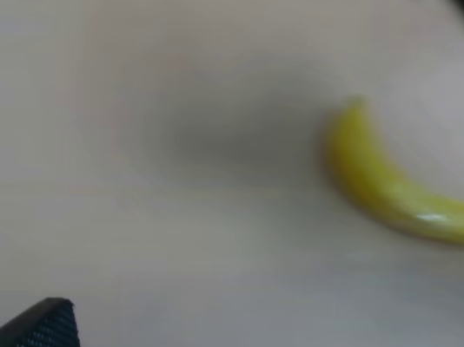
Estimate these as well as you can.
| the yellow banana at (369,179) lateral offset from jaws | right by 7 centimeters |
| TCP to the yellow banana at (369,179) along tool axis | 26 centimeters |
